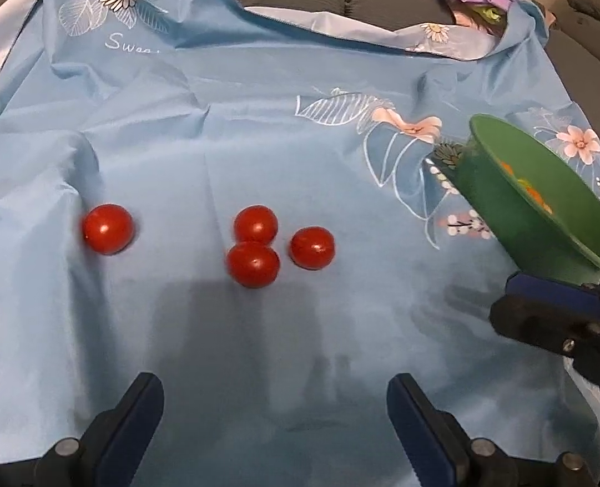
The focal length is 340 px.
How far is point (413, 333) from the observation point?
0.197 metres

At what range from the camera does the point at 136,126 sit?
23.6 cm

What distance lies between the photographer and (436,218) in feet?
0.839

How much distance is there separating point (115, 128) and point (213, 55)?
25.9cm

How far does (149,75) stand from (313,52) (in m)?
0.300

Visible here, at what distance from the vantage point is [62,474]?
48 mm

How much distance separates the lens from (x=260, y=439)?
139mm

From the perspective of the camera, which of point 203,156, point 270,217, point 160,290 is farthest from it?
point 203,156

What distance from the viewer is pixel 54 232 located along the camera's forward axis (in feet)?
0.518

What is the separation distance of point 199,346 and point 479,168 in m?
0.238

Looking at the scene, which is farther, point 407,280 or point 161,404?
point 407,280

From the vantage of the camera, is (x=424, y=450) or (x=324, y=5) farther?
(x=324, y=5)

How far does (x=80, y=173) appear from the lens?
0.197m

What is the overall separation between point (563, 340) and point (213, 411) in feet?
0.518

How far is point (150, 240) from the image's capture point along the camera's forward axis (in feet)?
0.659

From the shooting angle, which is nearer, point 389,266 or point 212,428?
point 212,428

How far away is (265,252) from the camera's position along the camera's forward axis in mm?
189

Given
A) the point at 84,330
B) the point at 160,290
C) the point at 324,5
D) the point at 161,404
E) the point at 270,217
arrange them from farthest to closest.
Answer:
1. the point at 324,5
2. the point at 270,217
3. the point at 160,290
4. the point at 84,330
5. the point at 161,404

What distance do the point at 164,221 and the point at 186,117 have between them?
0.096m

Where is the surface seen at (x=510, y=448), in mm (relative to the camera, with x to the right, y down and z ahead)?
(132, 118, 149)

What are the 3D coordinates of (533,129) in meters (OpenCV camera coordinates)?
(0.500, -0.262, 0.576)

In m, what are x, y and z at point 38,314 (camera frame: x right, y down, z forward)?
(-0.139, 0.033, 0.138)

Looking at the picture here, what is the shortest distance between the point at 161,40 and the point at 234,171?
0.338 metres
